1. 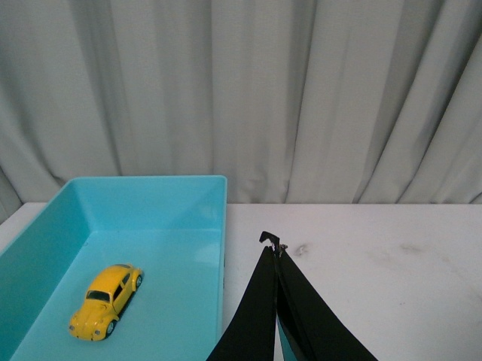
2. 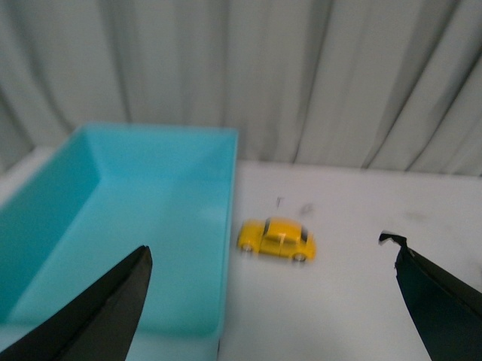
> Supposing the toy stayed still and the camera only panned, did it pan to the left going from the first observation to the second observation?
yes
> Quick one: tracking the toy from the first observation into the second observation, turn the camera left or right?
right
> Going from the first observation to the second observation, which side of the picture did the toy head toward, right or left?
right
